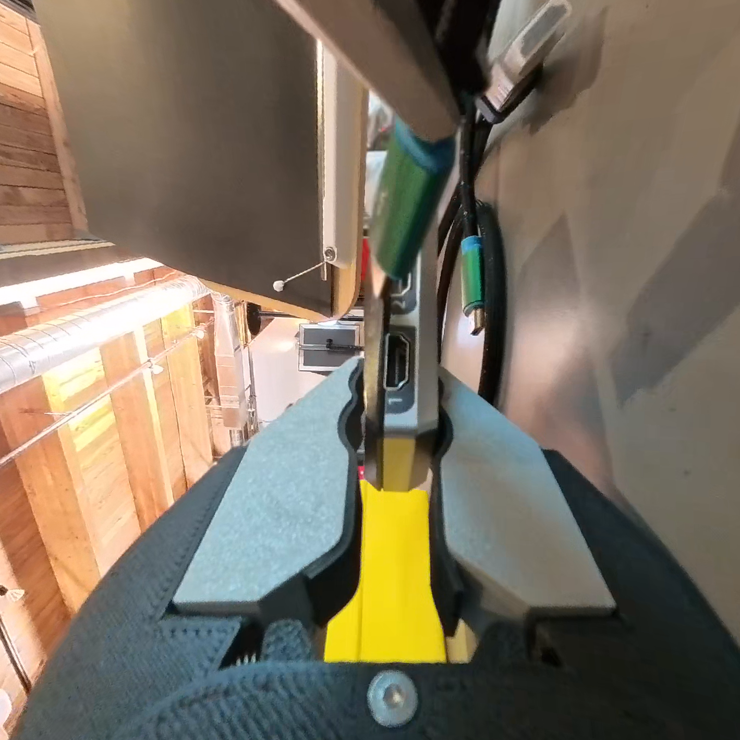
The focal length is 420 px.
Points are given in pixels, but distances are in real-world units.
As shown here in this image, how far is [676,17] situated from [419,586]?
27.6cm

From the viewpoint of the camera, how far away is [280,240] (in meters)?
0.42

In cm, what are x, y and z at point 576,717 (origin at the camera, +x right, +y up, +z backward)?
(2.4, -4.0, -4.3)

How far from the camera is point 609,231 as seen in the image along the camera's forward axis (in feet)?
0.32

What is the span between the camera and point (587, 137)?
111mm

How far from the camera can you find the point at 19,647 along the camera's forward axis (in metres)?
3.32

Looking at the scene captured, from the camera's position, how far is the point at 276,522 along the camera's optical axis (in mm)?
76

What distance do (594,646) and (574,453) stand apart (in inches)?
2.26

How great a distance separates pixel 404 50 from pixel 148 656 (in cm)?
8.8

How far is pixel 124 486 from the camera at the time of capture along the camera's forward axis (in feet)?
15.56

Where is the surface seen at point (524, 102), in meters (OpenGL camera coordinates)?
(0.060, 0.101, -0.166)

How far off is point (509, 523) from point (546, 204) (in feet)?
0.35

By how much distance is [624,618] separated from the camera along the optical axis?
0.06 m

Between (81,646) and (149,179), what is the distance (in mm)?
558

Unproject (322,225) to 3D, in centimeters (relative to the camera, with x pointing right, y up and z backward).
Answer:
(-3.9, 12.5, -38.7)

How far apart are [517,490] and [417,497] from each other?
0.26m

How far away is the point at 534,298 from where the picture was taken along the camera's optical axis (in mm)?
141

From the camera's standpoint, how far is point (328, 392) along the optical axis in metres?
0.11
